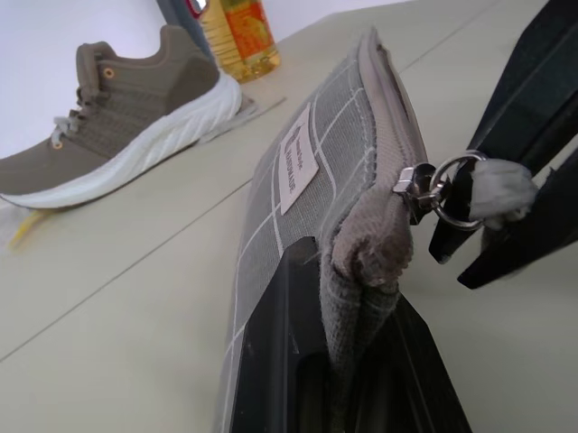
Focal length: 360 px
From where this photo was taken, how far away is the surface at (x=368, y=188)? Give it in cm. Answer in a sentence.

I'd estimate 7.0 centimeters.

Kindly provide the distance between the surface at (x=89, y=115) and the surface at (x=386, y=271). Give it in cm. Tell me briefly.

Roughly 36.5 centimeters.

whats closer to the camera the surface at (x=284, y=180) or the surface at (x=30, y=154)
Answer in a sentence.

The closer one is the surface at (x=284, y=180).

How far is it from the surface at (x=30, y=154) over to the surface at (x=284, y=180)? Give it in cm. Tell me briefly.

Approximately 35.0 centimeters.

What's nearer the camera in this picture, the surface at (x=133, y=271) or the surface at (x=354, y=357)? Answer in a sentence.

The nearer one is the surface at (x=354, y=357).

Give me the depth of the surface at (x=89, y=115). Give it in cm. Answer in a sentence.

It's roughly 33.8 centimeters from the lens.

